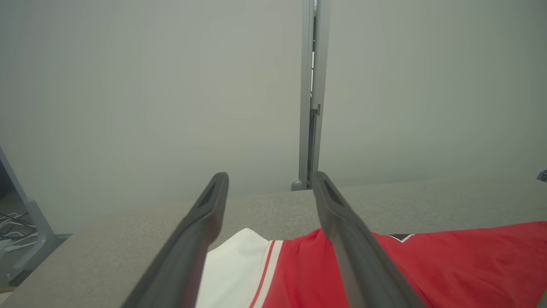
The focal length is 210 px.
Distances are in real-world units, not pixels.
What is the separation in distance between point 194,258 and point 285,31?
0.64m

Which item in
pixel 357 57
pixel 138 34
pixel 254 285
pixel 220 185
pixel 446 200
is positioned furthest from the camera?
pixel 357 57

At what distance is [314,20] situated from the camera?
1.909ft

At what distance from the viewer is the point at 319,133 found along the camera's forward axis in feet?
2.35

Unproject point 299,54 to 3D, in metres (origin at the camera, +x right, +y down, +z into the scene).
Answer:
(0.074, -0.312, 0.600)

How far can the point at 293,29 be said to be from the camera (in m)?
0.57

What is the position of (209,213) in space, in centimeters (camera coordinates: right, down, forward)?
(-2.4, 1.9, 7.8)

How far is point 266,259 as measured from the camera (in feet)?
0.89

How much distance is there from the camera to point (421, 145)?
744mm

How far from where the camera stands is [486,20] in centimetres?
58.5

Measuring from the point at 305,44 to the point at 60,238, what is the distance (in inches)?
45.76

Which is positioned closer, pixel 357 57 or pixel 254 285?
pixel 254 285

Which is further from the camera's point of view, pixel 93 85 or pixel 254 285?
pixel 93 85

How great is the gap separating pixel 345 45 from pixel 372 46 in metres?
0.08

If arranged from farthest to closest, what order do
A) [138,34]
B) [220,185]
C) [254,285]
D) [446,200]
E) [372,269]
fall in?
[138,34], [446,200], [254,285], [220,185], [372,269]

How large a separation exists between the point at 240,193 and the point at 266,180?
106 millimetres

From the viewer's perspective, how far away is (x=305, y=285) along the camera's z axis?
0.745 feet

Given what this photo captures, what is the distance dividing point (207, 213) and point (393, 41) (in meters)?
0.75

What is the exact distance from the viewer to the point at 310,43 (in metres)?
0.59

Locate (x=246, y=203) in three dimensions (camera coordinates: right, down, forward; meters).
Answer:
(-0.055, 0.083, 0.428)

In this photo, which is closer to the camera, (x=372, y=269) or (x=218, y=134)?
(x=372, y=269)

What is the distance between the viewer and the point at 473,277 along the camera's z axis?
0.20m

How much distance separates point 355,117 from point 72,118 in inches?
34.98
